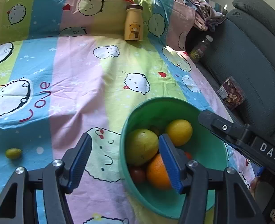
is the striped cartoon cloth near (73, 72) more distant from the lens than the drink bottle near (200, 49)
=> no
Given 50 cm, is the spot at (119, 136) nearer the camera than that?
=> yes
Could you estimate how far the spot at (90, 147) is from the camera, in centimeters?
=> I'd say 11.0 cm.
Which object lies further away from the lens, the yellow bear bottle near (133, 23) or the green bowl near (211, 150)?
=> That would be the yellow bear bottle.
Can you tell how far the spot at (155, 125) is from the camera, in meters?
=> That's 0.280 m.
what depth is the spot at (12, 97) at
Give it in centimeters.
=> Roughly 18.1 cm from the viewpoint.
